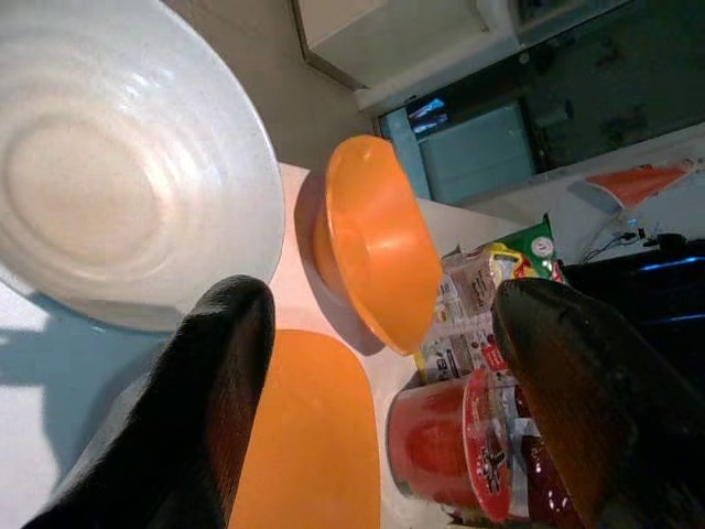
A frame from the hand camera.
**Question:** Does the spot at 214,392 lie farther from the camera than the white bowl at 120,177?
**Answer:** no

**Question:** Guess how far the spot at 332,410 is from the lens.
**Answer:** approximately 36.0cm

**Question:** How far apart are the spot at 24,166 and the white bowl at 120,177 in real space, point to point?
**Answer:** approximately 4.7cm

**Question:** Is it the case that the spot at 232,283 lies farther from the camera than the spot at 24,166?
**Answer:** no

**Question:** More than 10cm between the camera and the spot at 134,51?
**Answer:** yes

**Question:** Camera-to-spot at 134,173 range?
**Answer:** approximately 25.7cm

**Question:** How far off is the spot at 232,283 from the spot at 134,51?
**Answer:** approximately 18.8cm

